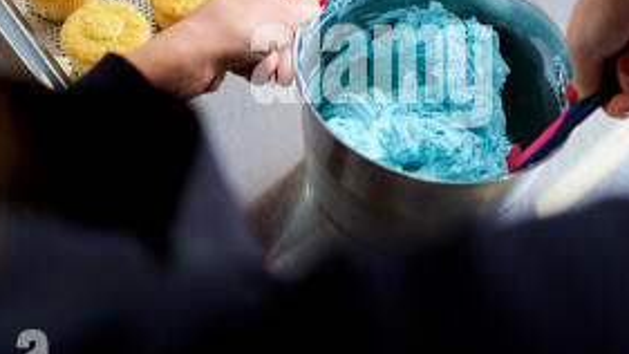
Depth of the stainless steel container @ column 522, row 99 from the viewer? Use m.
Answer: The stainless steel container @ column 522, row 99 sits about 0.771 m away.
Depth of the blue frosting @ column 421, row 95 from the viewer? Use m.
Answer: The blue frosting @ column 421, row 95 sits about 0.775 m away.
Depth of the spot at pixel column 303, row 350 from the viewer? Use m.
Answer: The spot at pixel column 303, row 350 sits about 0.458 m away.
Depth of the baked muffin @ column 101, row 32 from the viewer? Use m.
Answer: The baked muffin @ column 101, row 32 sits about 0.843 m away.
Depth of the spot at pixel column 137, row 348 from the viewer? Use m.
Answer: The spot at pixel column 137, row 348 sits about 0.457 m away.
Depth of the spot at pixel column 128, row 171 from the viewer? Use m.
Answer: The spot at pixel column 128, row 171 sits about 0.625 m away.
